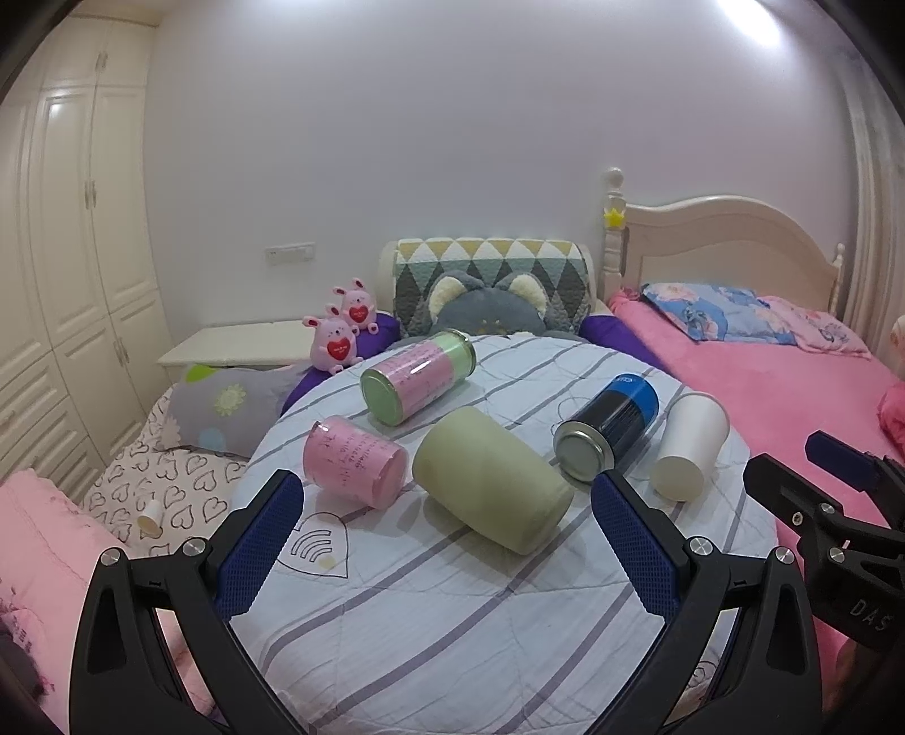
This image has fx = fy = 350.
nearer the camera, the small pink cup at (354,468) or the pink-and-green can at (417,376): small pink cup
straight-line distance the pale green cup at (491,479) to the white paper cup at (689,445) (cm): 17.0
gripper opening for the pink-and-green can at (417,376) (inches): 2.5
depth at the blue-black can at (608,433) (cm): 26.5
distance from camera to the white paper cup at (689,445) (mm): 230
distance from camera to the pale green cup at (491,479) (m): 0.219
